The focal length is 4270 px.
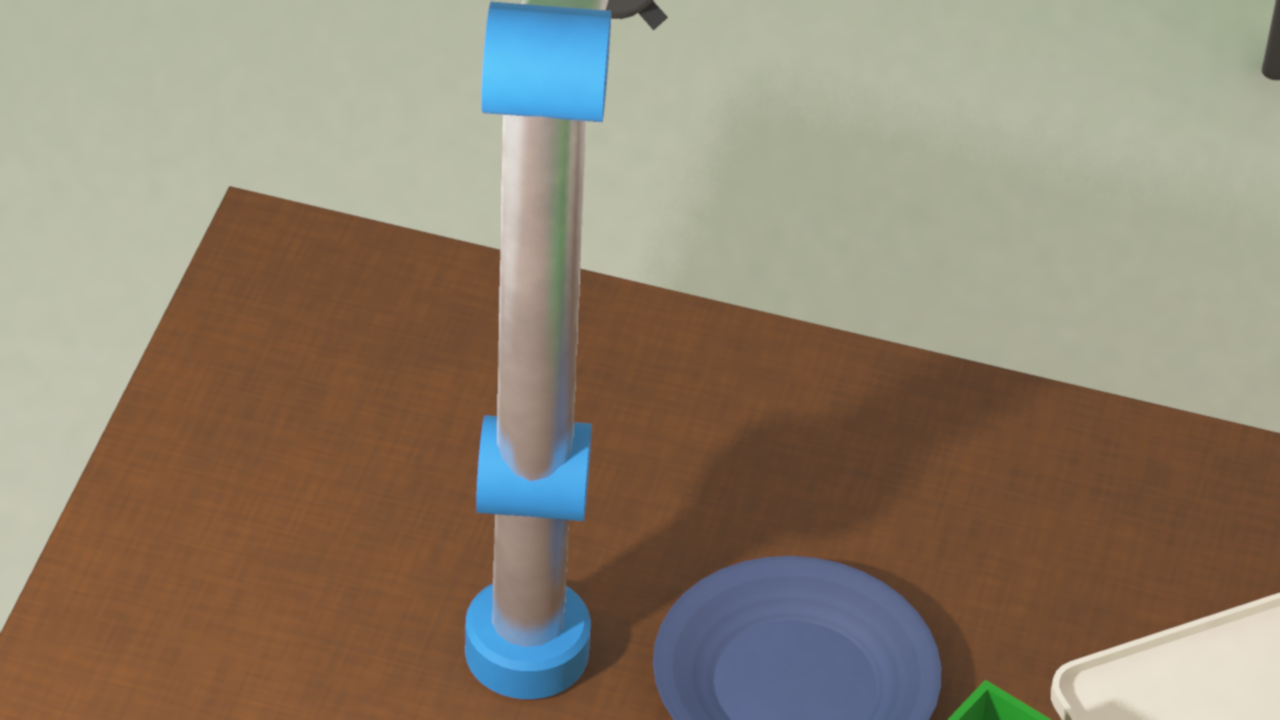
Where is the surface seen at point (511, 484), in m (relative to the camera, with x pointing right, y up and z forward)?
(-0.075, -0.073, 2.510)

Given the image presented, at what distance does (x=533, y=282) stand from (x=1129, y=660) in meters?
0.54

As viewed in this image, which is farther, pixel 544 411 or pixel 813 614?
pixel 813 614

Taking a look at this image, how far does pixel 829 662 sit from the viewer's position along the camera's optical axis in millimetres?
2665

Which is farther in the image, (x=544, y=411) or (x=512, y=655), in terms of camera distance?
(x=512, y=655)

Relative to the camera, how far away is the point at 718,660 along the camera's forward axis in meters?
2.66

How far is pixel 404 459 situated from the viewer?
277.2cm

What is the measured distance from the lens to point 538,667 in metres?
2.62

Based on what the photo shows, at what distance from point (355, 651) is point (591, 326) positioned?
32.1 cm

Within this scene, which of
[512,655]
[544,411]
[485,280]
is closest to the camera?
[544,411]

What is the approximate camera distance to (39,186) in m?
4.14

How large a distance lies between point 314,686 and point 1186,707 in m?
0.54

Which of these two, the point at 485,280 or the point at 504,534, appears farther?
the point at 485,280

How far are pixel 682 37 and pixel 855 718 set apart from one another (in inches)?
70.21

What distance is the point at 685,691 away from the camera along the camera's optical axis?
263.2 centimetres

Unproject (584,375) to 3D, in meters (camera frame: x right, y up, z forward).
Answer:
(-0.037, -0.010, 2.830)

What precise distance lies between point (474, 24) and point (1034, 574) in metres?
1.72

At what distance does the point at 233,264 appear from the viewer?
9.471 feet

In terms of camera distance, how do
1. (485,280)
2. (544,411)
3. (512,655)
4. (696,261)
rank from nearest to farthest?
(544,411), (512,655), (485,280), (696,261)

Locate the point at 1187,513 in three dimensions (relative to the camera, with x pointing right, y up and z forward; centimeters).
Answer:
(35.5, -9.9, 277.0)

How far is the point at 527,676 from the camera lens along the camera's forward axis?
8.591ft

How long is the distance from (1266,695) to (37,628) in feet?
2.52

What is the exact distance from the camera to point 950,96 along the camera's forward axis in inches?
168.79
